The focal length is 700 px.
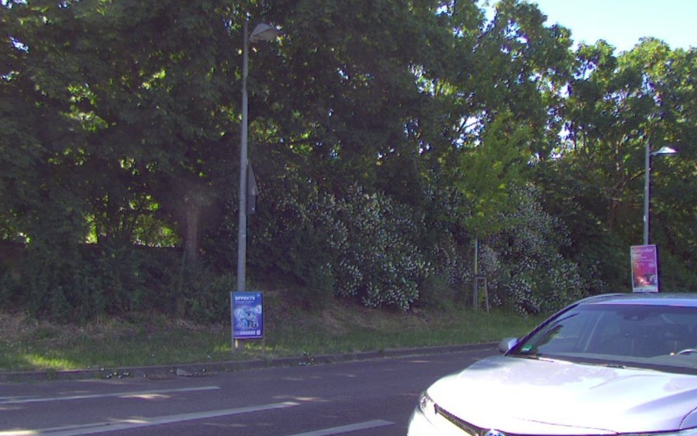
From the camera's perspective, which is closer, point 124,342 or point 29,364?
point 29,364

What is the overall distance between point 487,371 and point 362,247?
15.8 metres

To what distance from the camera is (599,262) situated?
30.8 m

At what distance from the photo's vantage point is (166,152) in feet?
43.9

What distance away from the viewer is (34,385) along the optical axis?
943 cm

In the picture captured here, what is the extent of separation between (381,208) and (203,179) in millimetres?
8872

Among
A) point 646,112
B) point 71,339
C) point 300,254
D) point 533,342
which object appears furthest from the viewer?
point 646,112

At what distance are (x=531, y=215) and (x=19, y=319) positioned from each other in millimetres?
20174

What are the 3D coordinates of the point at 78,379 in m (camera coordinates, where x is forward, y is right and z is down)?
(10.08, -4.12, 2.36)

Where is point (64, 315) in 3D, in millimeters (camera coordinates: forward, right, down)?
(13511, -5785, 1892)

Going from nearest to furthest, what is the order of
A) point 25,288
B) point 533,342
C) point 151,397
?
point 533,342
point 151,397
point 25,288

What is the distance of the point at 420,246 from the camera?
77.0 ft

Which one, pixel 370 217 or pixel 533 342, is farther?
pixel 370 217

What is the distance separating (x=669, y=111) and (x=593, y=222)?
7.19 meters

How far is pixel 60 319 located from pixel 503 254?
17951 millimetres

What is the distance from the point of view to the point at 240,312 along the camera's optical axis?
13.2 m

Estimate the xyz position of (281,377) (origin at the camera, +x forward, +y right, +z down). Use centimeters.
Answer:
(1097, -107, 245)

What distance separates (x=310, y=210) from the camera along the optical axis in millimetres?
22018

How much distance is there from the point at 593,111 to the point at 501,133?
5690mm

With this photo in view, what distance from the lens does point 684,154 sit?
1216 inches

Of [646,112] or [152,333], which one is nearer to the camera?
[152,333]

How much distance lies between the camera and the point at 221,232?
18.9m

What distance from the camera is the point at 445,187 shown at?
27.0 metres
